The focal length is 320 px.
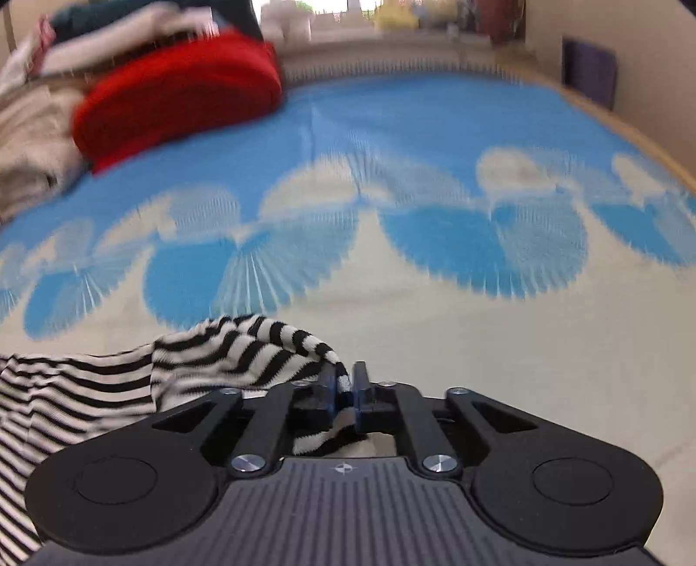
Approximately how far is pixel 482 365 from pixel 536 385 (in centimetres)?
4.7

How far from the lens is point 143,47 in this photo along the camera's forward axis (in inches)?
23.38

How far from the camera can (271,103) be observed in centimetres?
74.0

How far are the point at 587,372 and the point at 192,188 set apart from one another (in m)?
0.60

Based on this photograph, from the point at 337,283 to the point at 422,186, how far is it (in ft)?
0.63

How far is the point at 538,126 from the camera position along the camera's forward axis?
21.16 inches

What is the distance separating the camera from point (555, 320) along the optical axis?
0.809 feet

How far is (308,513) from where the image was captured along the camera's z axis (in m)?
0.05

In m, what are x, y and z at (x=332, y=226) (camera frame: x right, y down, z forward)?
(-0.011, -0.081, 0.365)

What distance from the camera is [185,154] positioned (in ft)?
2.11

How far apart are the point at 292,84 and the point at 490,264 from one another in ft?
3.34

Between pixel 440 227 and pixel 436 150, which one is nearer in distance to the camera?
pixel 440 227

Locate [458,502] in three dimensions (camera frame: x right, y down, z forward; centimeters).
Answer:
(2.0, 3.5, 4.7)

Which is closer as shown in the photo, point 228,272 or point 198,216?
point 228,272

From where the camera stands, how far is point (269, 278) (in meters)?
0.32

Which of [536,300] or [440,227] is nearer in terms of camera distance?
[536,300]

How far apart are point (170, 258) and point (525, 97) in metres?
0.93

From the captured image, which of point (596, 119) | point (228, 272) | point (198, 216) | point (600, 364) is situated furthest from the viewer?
point (596, 119)

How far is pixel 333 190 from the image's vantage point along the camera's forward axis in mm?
420

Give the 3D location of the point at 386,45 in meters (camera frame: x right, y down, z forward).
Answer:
(0.170, -0.971, 0.994)

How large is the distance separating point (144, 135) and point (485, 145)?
822 millimetres

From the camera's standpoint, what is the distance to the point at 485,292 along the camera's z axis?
10.94 inches

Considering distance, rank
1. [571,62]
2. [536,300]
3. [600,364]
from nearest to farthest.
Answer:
1. [600,364]
2. [536,300]
3. [571,62]
